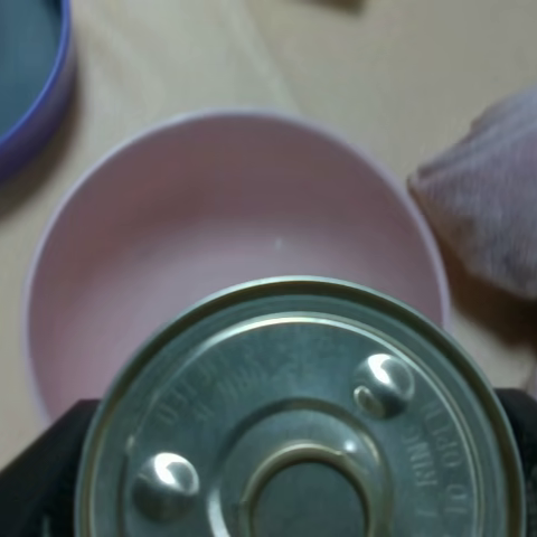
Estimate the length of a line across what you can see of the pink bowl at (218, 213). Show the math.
Actual size ≈ 13.9 cm
Edges: (27, 291), (407, 197)
Size in the image = √((407 - 27)² + (291 - 197)²) = 391 px
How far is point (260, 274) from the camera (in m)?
0.302
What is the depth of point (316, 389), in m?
0.095
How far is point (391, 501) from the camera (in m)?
0.091
